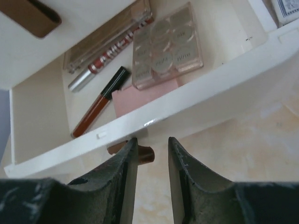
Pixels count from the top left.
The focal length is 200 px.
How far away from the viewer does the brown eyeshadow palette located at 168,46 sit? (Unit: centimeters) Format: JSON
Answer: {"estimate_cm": 17.6}
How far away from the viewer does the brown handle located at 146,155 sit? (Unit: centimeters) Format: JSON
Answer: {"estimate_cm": 16.4}
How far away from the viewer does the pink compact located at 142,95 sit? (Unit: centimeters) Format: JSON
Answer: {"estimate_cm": 19.5}
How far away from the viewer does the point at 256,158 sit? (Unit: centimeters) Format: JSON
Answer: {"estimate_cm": 21.9}
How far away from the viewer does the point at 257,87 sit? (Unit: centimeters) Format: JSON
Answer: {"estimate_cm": 11.8}
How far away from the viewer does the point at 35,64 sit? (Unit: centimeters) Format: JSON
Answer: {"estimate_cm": 19.7}
